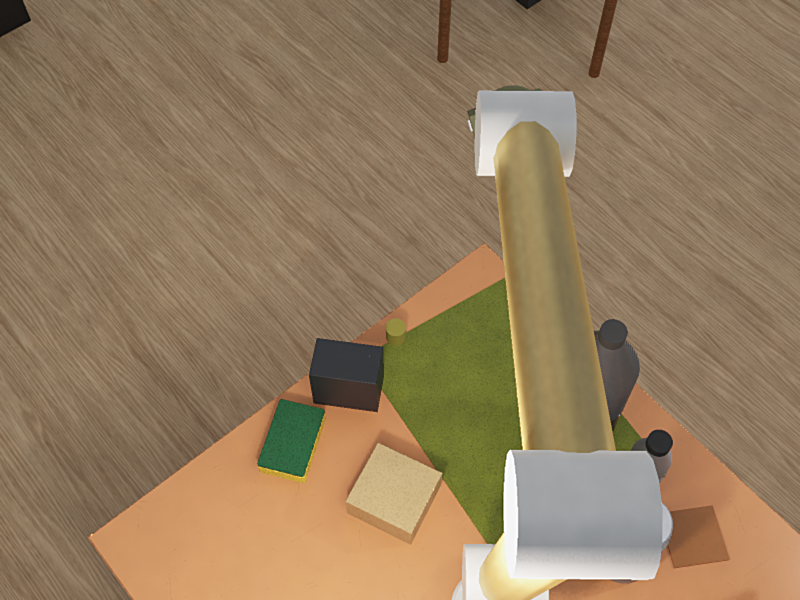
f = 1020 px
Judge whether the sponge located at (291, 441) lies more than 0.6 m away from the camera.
Yes.
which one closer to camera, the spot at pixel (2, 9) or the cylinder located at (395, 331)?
The cylinder located at (395, 331).
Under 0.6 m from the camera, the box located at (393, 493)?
No.
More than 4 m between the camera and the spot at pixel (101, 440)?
No.
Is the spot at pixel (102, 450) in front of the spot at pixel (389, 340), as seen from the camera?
No.
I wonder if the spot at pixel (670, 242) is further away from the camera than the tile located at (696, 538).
Yes.
